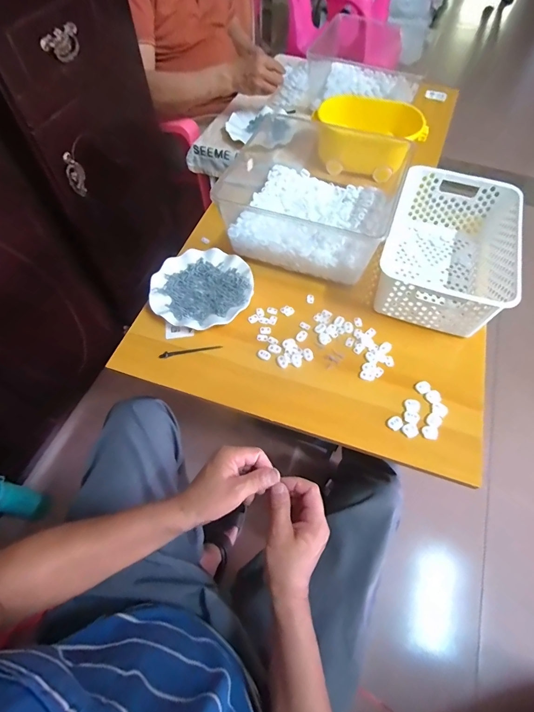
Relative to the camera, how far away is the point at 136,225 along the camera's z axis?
107.6cm

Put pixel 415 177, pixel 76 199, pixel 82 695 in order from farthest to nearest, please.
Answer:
pixel 76 199
pixel 415 177
pixel 82 695

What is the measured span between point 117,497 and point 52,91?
2.371 ft

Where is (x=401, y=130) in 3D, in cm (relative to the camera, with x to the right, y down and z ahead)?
(31.2, -52.3, 82.2)

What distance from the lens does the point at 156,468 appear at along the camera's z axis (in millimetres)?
576

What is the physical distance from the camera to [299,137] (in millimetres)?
870

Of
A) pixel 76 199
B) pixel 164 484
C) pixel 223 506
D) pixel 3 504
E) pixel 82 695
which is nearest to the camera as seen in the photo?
pixel 82 695

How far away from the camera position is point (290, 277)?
0.69 metres

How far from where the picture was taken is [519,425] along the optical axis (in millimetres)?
1062

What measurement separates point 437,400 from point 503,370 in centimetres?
78.7

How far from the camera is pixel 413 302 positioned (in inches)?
22.78

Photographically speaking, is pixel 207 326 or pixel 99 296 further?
pixel 99 296

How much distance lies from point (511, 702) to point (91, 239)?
4.780 ft

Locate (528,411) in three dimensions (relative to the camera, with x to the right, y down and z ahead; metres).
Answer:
(0.795, 0.169, 1.076)

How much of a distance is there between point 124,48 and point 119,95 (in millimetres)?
84

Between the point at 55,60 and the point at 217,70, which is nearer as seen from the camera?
the point at 55,60

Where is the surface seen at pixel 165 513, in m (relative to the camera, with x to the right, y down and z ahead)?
(-0.118, 0.184, 0.413)

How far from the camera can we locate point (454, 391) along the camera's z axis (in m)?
0.56

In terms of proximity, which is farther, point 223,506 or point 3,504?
point 3,504

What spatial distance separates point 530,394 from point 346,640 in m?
0.99

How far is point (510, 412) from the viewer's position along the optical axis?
42.98 inches

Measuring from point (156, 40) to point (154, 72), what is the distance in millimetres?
133

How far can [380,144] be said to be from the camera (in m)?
0.76
